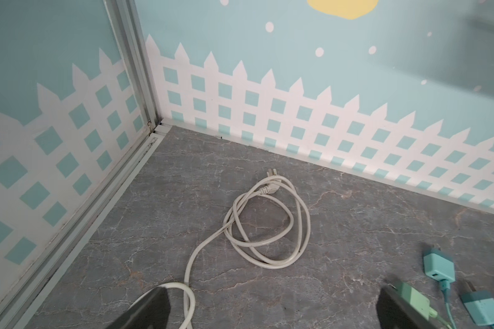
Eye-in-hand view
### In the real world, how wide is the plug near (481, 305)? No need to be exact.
2 in.

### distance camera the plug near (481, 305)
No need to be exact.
14 in.

